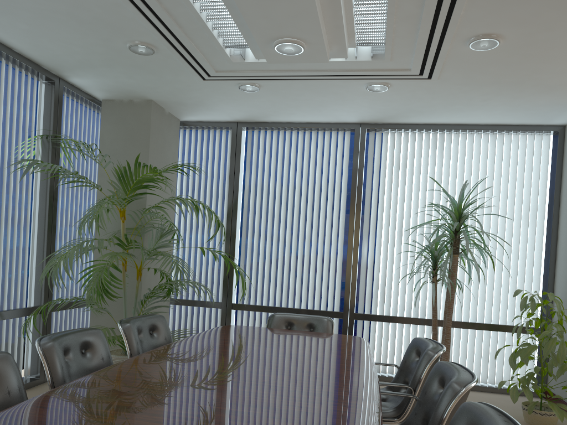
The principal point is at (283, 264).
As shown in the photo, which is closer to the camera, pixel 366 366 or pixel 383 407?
pixel 366 366

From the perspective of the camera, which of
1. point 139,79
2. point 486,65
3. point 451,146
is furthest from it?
point 451,146

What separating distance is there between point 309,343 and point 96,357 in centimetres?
154

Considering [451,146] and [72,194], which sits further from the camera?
[451,146]

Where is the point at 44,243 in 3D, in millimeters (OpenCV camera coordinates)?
(-2346, -208, 4784)

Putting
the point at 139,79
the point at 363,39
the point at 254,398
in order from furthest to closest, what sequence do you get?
the point at 139,79 → the point at 363,39 → the point at 254,398

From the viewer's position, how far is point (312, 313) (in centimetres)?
594

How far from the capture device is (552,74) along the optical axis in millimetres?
4018

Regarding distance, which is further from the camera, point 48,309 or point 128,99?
point 128,99

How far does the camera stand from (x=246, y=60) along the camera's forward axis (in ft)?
13.5

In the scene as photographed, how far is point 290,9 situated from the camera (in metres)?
2.85

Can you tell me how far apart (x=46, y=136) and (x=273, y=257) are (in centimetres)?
282

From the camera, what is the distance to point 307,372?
2838mm

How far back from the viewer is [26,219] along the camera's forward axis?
469 cm

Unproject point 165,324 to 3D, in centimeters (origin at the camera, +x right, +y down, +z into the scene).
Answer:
(-99, 51, 410)

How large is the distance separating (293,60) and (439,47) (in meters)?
1.10

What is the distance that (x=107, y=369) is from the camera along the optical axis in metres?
2.63

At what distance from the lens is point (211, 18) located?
11.4 feet

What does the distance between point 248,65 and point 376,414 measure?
127 inches

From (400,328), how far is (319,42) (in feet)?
11.9

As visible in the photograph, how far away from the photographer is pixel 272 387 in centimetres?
247

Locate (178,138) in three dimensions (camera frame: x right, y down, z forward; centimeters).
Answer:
(-132, -159, 613)

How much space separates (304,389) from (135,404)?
838mm
